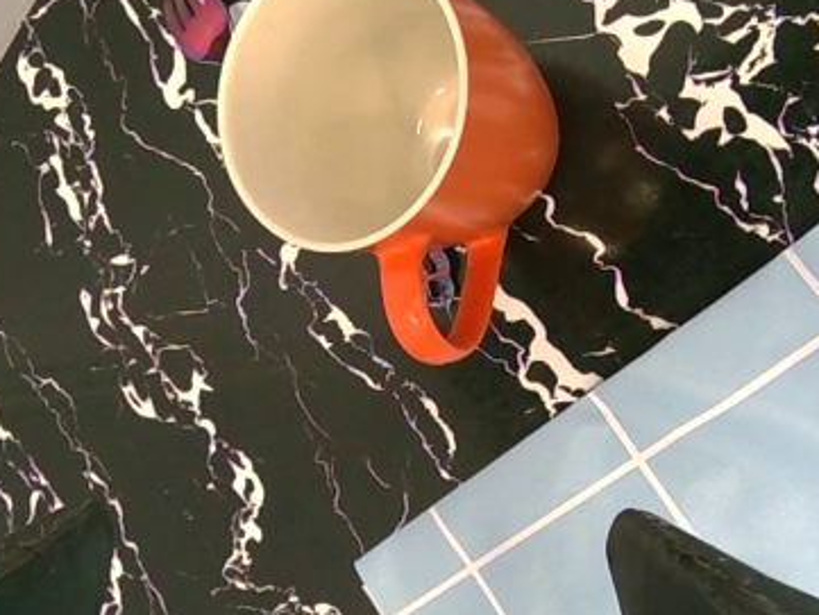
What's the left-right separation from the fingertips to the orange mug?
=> 0.6 cm to the right
